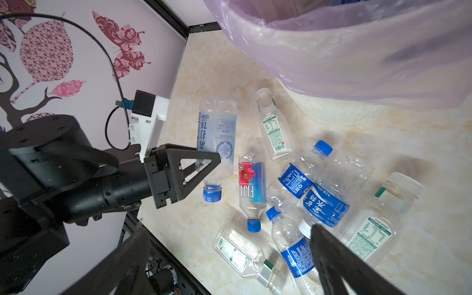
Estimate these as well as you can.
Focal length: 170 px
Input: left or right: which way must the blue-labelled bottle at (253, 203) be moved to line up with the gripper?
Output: left
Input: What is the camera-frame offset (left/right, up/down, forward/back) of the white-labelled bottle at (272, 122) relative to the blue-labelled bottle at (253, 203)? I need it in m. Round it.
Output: right by 0.04 metres / up by 0.17 metres / back by 0.01 metres
